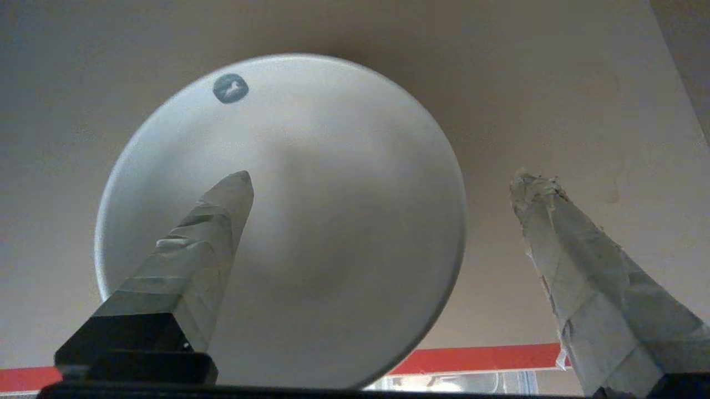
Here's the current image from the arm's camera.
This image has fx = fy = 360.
(1) Estimate the distance between the camera and pixel (508, 37). Roughly is fine.
Solution: The depth is 9 in.
(2) Can you estimate how far pixel (501, 265) is from pixel (532, 81)? Roughly is fine.
Solution: Around 4 in, point to point.
(3) Guess how far pixel (184, 70) is from the lens. Roughly is fine.
Solution: Somewhere near 8 in.
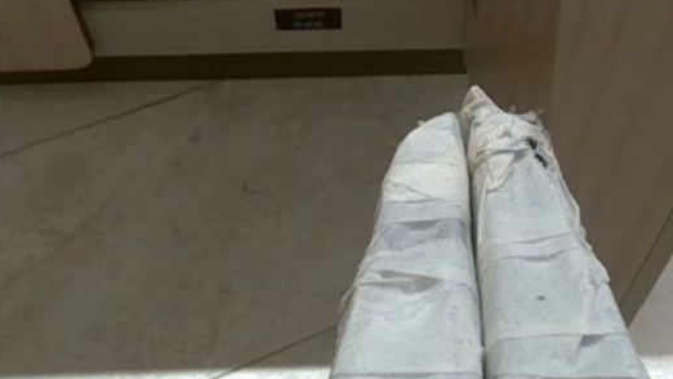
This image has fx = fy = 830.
(4) Estimate the distance between the camera and pixel (151, 191). Roughly is fine.
Solution: The depth is 35 in.
(5) Can you estimate how far pixel (84, 133) is from pixel (445, 34)? Roughly is fine.
Solution: Around 16 in, point to point.
(6) Guess how far pixel (84, 133) is from the lens. Roughly is fine.
Solution: Somewhere near 37 in.
